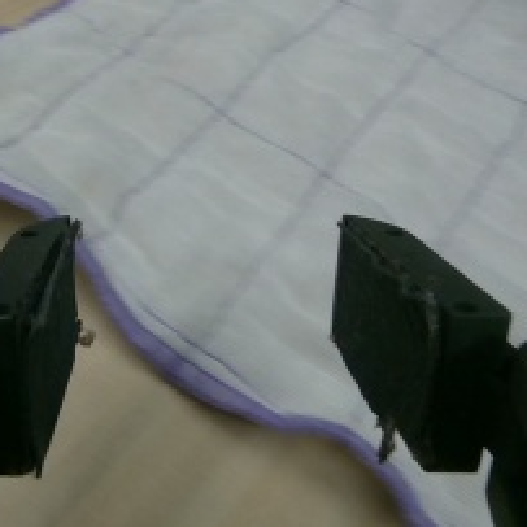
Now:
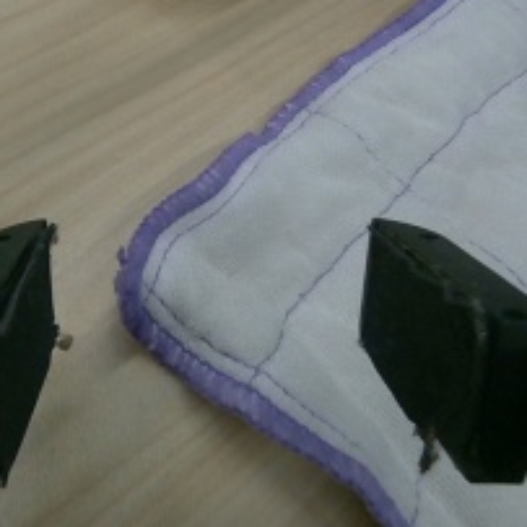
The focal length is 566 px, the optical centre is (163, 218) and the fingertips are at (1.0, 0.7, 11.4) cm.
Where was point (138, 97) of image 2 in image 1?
out of view
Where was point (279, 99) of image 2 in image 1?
[36, 9]
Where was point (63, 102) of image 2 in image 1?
out of view
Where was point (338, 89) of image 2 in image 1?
out of view
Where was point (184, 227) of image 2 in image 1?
out of view
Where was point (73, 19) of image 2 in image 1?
out of view
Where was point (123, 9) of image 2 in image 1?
out of view
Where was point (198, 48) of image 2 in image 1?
out of view
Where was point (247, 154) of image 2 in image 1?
out of view
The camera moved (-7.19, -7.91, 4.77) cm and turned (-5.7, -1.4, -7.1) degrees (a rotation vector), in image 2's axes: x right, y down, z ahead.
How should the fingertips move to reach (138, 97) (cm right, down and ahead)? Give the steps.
In image 1: out of view, so can't triangulate
Depth ≈ 17.3 cm
Right of the camera = (x - centre x) × depth / focal length = (138 - 163) × 17.3 / 566 = -0.8 cm
Down from the camera = (y - centre y) × depth / focal length = (97 - 218) × 17.3 / 566 = -3.7 cm
From the fingertips = (right, down, depth) - fingertips = (-0.8, -3.7, 17.3) - (1.0, 0.7, 11.4) = (-1.8, -4.4, 5.9) cm
Between the fingers? no
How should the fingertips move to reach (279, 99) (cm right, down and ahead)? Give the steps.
In image 1: (36, 9)
Lens distortion: small
Without the rotation = (36, 9) rotated by (5.7, 1.4, 7.1) degrees = (76, -70)
Parallax in x = 76 - 279 = -203 px
Pixels from centre = 76 - 163 = -87 px
Depth = (focal length × move right - pixels from centre × move ahead) / parallax = (566 × (-7.19) - (-87) × 4.77) / (-203) = (-4069.54 - (-414.99)) / (-203) = -3654.55 / (-203) = 18.0 cm
Right of the camera = (x - centre x) × depth / focal length = (279 - 163) × 18.0 / 566 = 3.7 cm
Down from the camera = (y - centre y) × depth / focal length = (99 - 218) × 18.0 / 566 = -3.8 cm
From the fingertips = (right, down, depth) - fingertips = (3.7, -3.8, 18.0) - (1.0, 0.7, 11.4) = (2.7, -4.5, 6.6) cm
Between the fingers? no
